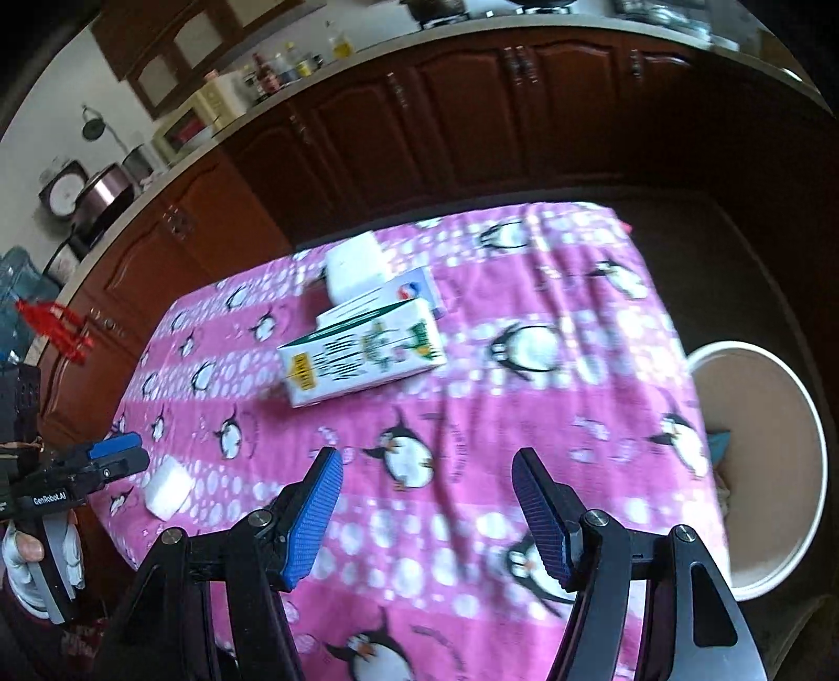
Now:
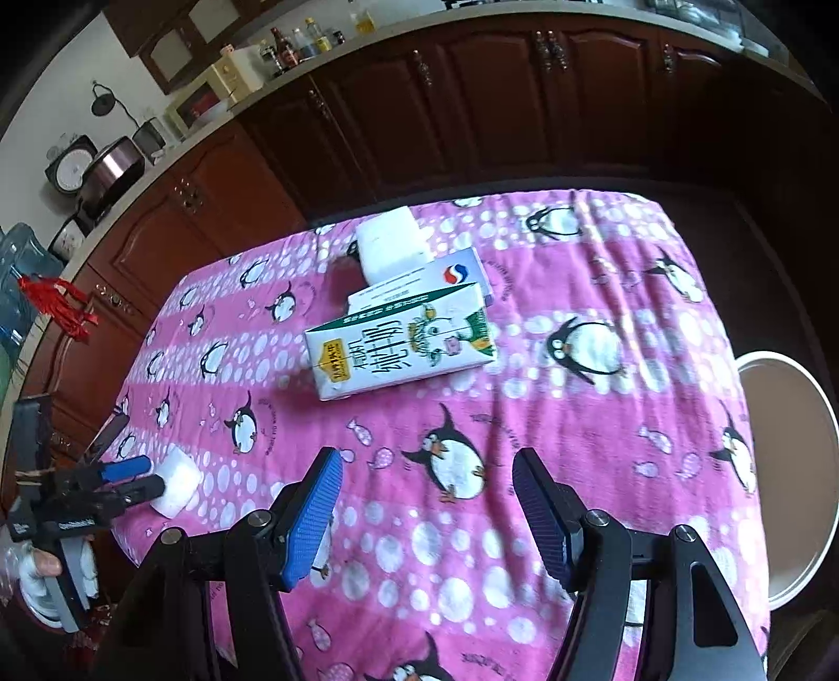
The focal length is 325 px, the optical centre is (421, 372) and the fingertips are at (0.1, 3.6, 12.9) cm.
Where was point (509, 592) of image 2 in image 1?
[455, 571]
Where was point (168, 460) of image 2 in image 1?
[163, 469]
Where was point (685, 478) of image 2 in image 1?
[621, 462]
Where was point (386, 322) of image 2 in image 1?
[344, 336]
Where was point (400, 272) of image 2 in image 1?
[362, 292]
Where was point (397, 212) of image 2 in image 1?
[362, 237]
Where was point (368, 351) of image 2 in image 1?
[330, 362]
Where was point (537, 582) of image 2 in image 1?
[479, 561]
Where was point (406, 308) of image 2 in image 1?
[361, 323]
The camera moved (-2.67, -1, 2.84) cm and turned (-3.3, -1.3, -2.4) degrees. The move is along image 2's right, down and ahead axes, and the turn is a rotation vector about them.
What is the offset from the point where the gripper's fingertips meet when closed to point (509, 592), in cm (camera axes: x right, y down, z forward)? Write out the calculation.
Same point in image 1: (455, 571)
Lens distortion: too large to triangulate
Estimated depth ≈ 13.3 cm
Right of the camera ≈ 4.5 cm
Down from the camera ≈ 11.2 cm
Offset = (right, down, depth) - fingertips = (4.5, 11.2, 13.3) - (0.1, 3.6, 12.9) = (4.4, 7.6, 0.4) cm
Would closing now pinch that exact spot? no
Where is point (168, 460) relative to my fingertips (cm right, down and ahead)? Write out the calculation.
Same point in image 1: (163, 469)
Lens distortion: too large to triangulate
Estimated depth ≈ 23.2 cm
Right of the camera ≈ -24.3 cm
Down from the camera ≈ 8.5 cm
Offset = (right, down, depth) - fingertips = (-24.3, 8.5, 23.2) - (0.1, 3.6, 12.9) = (-24.4, 4.9, 10.3) cm
Would closing now pinch that exact spot? no
